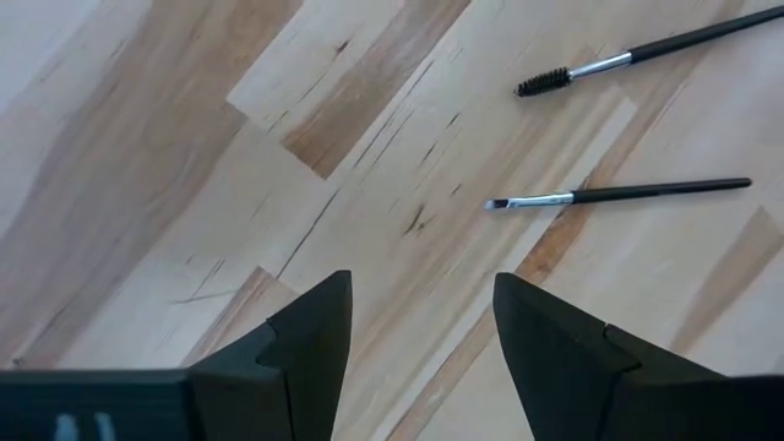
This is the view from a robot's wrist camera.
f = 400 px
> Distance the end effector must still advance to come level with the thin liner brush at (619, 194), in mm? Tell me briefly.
Close to 76 mm.
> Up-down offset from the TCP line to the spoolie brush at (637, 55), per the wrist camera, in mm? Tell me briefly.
Target offset 66 mm up.
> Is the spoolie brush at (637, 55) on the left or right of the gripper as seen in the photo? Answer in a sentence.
That's right.
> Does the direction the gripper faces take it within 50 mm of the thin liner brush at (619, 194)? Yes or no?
no
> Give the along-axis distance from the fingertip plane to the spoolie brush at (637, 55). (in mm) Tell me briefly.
Estimated 88 mm.
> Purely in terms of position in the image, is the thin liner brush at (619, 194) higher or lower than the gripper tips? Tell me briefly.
The thin liner brush at (619, 194) is higher in the image.
